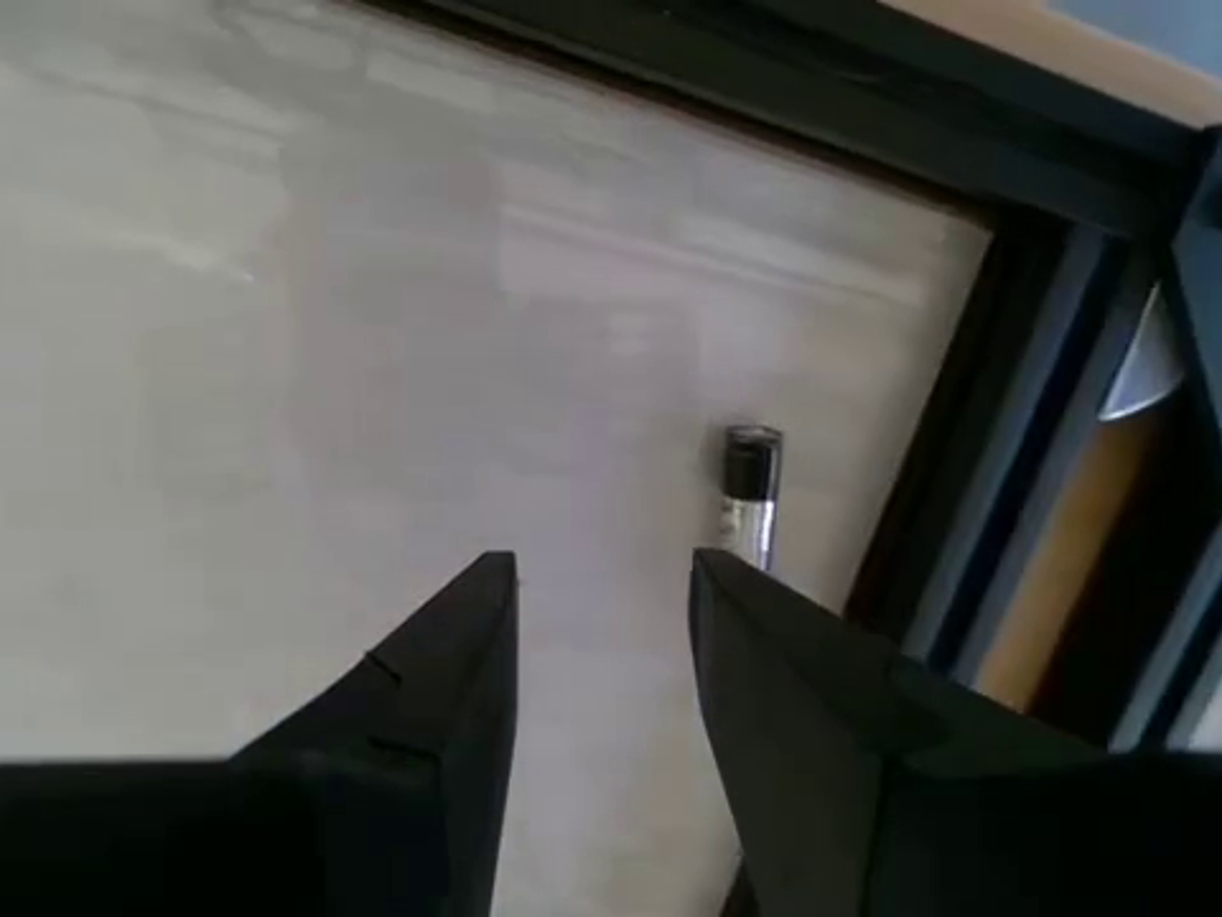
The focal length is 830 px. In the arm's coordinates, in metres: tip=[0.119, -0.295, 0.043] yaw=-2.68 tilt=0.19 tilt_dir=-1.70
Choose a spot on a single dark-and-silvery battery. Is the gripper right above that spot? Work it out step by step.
Single dark-and-silvery battery: at (749, 492)
Going straight down, the gripper lands at: (553, 504)
Offset right in the image ≈ 0.037 m
Offset up in the image ≈ 0.002 m
Image right, in the arm's axes = (cos(yaw), sin(yaw)) = (cos(-2.68), sin(-2.68)) = (-0.895, -0.445)
Image up, in the arm's axes = (-sin(yaw), cos(yaw)) = (0.445, -0.895)
Move = offset right * image right + offset up * image up = 0.037 * (-0.895, -0.445) + 0.002 * (0.445, -0.895) = (-0.032, -0.018) m
New position = tip + move = (0.119, -0.295) + (-0.032, -0.018) = (0.087, -0.313) m
Distance to move = sqrt((-0.032)^2 + (-0.018)^2) = 0.037 m
Lined up (within 0.02 m)? 0.037 >= 0.02, so no
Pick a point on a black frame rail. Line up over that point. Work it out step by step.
Black frame rail: at (989, 485)
Going straight down, the gripper lands at: (553, 504)
Offset right in the image ≈ 0.080 m
Offset up in the image ≈ 0.005 m
Image right, in the arm's axes = (cos(yaw), sin(yaw)) = (cos(-2.68), sin(-2.68)) = (-0.895, -0.445)
Image up, in the arm's axes = (-sin(yaw), cos(yaw)) = (0.445, -0.895)
Move = offset right * image right + offset up * image up = 0.080 * (-0.895, -0.445) + 0.005 * (0.445, -0.895) = (-0.069, -0.040) m
New position = tip + move = (0.119, -0.295) + (-0.069, -0.040) = (0.050, -0.335) m
Distance to move = sqrt((-0.069)^2 + (-0.040)^2) = 0.080 m
Lined up before the move (within 0.02 m)? 0.080 >= 0.02, so no
